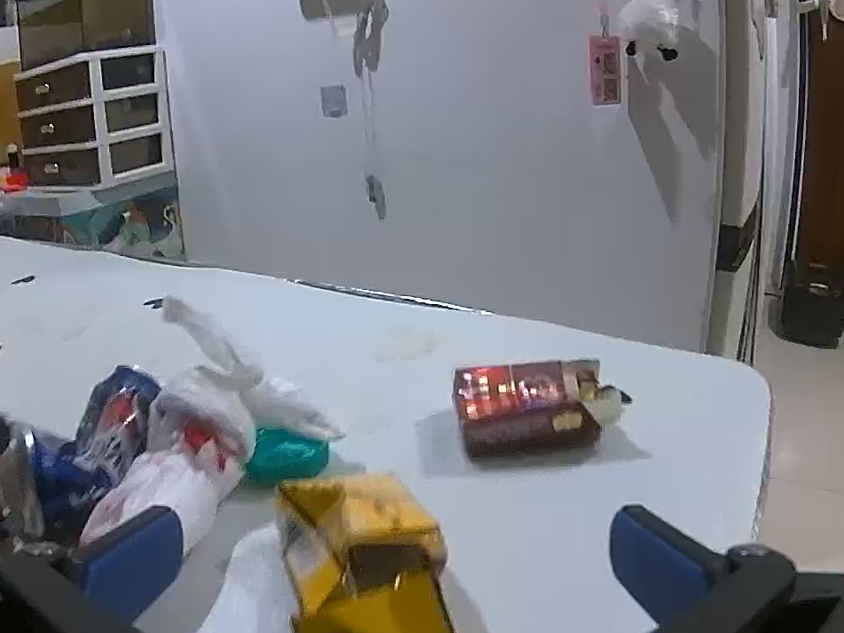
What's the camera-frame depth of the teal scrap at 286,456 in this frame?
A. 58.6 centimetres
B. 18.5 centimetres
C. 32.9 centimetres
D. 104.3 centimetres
C. 32.9 centimetres
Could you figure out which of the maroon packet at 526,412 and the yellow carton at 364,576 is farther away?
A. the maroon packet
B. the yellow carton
A. the maroon packet
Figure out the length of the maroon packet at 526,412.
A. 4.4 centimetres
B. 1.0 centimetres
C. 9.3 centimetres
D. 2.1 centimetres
C. 9.3 centimetres
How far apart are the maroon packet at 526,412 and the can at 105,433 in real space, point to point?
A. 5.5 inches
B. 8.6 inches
B. 8.6 inches
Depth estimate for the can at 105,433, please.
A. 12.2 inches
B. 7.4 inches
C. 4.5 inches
A. 12.2 inches
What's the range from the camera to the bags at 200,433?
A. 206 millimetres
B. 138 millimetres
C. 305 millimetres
C. 305 millimetres
